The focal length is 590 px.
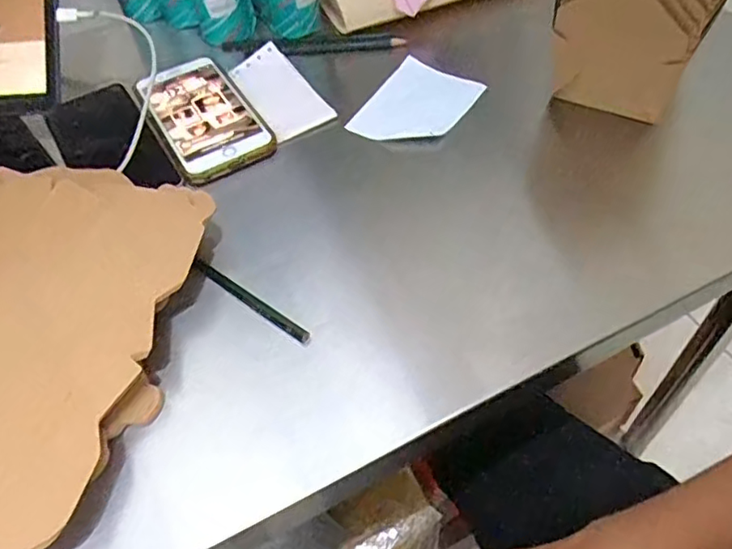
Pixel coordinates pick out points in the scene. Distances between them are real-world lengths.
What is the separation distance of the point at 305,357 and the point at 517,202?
0.314 meters

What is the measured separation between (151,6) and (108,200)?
12.94 inches

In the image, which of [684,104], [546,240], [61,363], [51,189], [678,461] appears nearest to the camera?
[61,363]

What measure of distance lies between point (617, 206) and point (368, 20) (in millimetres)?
306

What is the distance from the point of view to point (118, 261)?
0.400 m

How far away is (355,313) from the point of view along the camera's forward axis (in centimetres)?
73.4

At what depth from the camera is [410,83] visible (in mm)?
547

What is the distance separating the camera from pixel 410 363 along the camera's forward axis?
750mm

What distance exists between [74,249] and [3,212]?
0.223ft

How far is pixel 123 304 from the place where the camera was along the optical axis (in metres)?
0.383

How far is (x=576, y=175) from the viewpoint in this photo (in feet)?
1.888

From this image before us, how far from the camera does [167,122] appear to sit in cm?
52.0

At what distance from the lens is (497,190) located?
2.062 feet

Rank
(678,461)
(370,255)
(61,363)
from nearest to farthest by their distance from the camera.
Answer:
(61,363), (370,255), (678,461)

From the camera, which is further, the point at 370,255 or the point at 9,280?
the point at 370,255

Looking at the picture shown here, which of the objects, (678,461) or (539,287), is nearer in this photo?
(539,287)

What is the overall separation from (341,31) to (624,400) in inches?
26.52

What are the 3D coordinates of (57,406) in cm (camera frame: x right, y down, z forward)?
(-18.0, 7.7, 34.5)

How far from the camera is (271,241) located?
706 millimetres

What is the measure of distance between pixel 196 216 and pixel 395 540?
1.217 ft

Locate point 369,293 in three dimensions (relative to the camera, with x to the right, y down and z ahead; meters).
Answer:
(0.004, 0.023, 0.724)

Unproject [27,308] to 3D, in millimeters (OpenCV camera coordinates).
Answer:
(-217, 22, 380)

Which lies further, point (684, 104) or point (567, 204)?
point (567, 204)
